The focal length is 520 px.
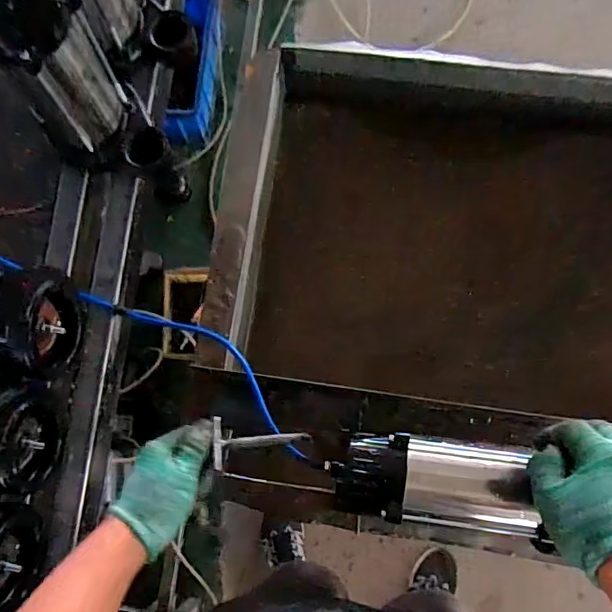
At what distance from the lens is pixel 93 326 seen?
24.88 inches

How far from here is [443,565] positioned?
118.8 centimetres

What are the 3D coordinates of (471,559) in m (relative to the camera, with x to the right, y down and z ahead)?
(0.413, 0.636, 1.222)

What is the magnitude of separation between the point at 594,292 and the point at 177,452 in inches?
24.87

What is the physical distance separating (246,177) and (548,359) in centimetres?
49.6

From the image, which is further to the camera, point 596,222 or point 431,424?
point 596,222

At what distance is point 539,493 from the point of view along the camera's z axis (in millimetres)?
406

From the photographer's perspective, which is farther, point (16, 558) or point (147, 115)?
point (147, 115)

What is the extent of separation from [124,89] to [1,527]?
512mm

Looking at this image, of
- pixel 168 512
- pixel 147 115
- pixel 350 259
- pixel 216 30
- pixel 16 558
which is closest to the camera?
pixel 168 512

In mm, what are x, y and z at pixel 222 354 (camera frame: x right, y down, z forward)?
(-100, 63, 620)

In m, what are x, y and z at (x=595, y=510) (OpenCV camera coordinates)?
(0.214, 0.153, 0.373)

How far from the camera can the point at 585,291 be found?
0.786 meters

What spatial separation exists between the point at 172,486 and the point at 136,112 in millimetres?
468

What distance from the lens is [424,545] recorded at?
1.209 meters

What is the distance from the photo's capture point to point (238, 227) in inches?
26.10

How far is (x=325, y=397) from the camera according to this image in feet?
2.045

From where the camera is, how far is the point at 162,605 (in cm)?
104.3

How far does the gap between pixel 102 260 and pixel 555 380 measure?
64.8 cm

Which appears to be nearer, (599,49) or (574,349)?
(574,349)

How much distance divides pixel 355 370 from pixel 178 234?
91.2 cm

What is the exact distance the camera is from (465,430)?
58.8 cm

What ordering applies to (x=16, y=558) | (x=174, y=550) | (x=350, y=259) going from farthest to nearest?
1. (x=174, y=550)
2. (x=350, y=259)
3. (x=16, y=558)
